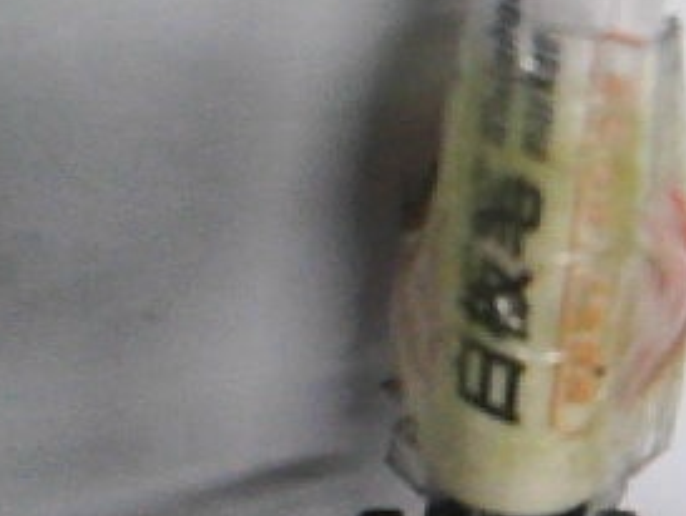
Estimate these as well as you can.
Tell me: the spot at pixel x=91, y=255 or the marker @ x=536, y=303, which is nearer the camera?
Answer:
marker @ x=536, y=303
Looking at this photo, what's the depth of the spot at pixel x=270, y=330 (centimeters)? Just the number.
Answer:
12.6
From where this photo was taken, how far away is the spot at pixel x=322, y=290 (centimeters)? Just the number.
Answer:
12.4
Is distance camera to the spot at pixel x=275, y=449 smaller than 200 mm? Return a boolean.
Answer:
True
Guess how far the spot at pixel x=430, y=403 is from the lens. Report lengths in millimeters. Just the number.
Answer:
102
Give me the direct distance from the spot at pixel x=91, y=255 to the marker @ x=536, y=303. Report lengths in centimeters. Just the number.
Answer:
4.5
